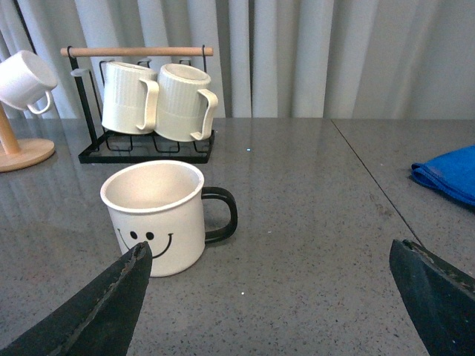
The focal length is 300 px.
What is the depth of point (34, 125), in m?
0.696
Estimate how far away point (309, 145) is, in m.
0.573
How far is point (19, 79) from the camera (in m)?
0.454
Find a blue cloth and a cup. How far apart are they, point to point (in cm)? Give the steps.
Blue cloth: pixel (451, 172), depth ≈ 42.2 cm
Cup: pixel (157, 216), depth ≈ 24.8 cm
Offset in the image plane ≈ 37.8 cm
Depth offset = 42.2 - 24.8 = 17.4 cm
Distance = √(offset in the image plane² + depth offset²) = √(37.8² + 17.4²) = 41.6 cm
